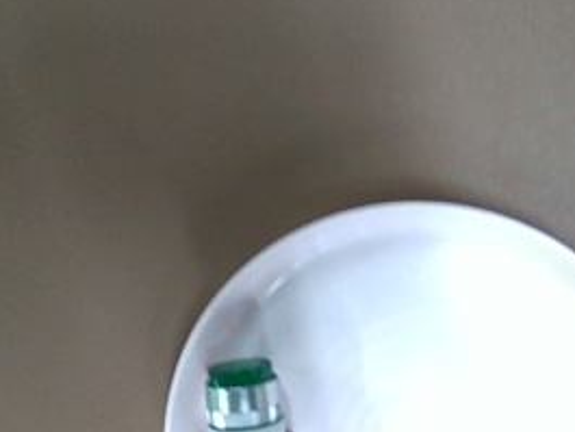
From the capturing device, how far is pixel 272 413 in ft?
0.96

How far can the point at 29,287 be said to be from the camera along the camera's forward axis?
331 millimetres

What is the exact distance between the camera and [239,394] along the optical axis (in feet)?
0.95

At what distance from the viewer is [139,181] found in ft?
1.05

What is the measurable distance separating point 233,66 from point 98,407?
140mm

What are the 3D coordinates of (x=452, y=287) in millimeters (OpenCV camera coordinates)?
(60, 26, 299)

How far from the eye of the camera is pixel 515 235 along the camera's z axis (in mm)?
287

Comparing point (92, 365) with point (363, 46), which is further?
point (92, 365)

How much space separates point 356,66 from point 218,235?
80 mm

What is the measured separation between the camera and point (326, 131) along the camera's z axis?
30.7 cm

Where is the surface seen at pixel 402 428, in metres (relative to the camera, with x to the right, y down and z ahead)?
(0.043, 0.080, 0.308)

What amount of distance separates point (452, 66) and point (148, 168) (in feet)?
0.39

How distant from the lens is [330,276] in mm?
306

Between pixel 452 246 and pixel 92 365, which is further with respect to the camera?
pixel 92 365

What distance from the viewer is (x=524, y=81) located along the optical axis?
29.4 centimetres

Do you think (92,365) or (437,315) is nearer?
(437,315)

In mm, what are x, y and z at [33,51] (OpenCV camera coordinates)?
(-93, -60, 323)

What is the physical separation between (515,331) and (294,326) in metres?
0.08

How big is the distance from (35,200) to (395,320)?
14.3 cm

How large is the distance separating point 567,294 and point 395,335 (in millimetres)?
64

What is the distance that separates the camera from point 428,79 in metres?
0.30
